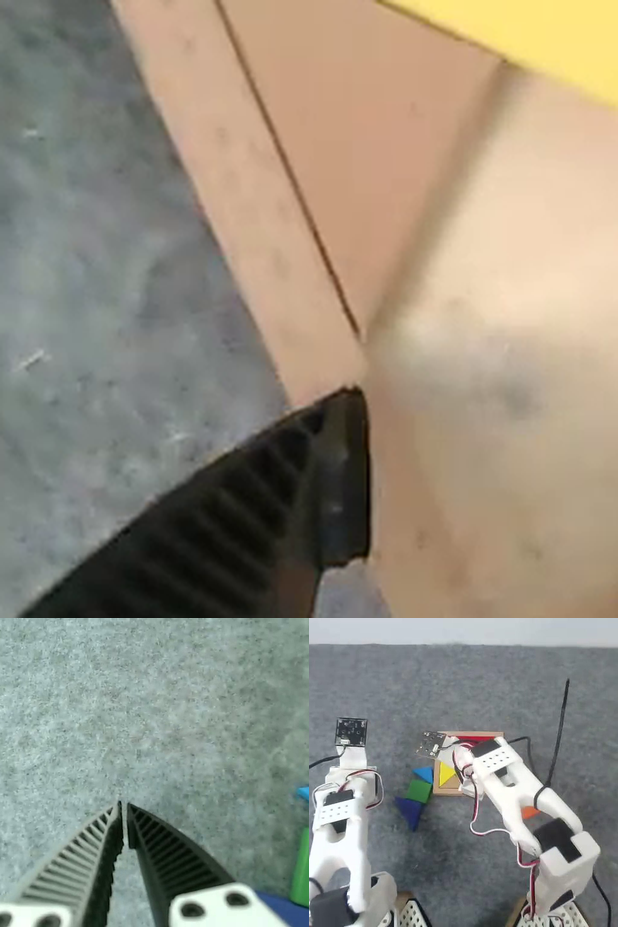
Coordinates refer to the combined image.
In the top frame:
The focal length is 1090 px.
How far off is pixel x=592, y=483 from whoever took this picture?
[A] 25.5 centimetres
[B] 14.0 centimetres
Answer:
B
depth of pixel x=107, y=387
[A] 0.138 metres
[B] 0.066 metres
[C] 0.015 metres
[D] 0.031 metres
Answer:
A
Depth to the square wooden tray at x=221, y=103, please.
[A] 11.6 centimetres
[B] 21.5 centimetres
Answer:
A
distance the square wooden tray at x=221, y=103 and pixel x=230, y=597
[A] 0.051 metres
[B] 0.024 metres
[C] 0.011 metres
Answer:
A
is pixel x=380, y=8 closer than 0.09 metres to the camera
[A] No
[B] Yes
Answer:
A
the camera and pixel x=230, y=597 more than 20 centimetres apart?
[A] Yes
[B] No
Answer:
B
